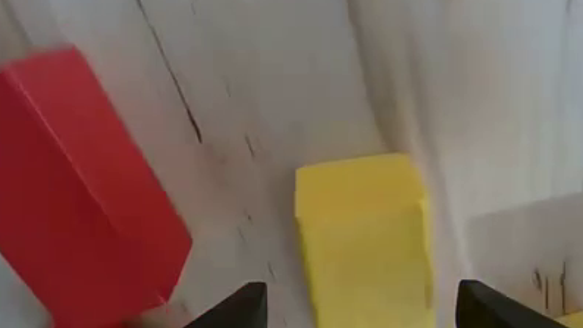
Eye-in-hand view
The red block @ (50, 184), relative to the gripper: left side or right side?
Left.
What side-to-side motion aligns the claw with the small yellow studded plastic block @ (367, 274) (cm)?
0.2 cm to the right.
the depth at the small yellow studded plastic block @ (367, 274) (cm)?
11.0 cm.
